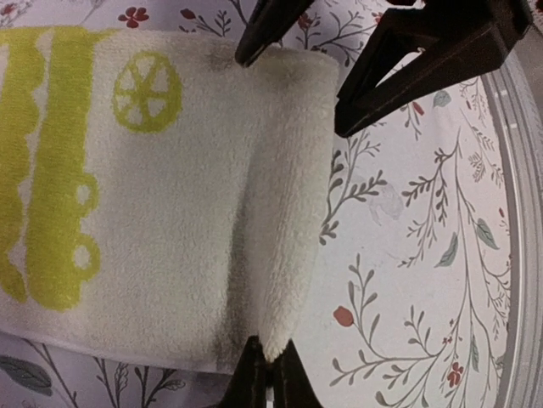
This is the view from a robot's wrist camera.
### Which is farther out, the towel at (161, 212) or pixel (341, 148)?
pixel (341, 148)

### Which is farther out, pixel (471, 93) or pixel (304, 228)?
pixel (471, 93)

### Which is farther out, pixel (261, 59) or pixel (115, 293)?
pixel (261, 59)

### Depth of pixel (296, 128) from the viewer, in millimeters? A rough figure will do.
98

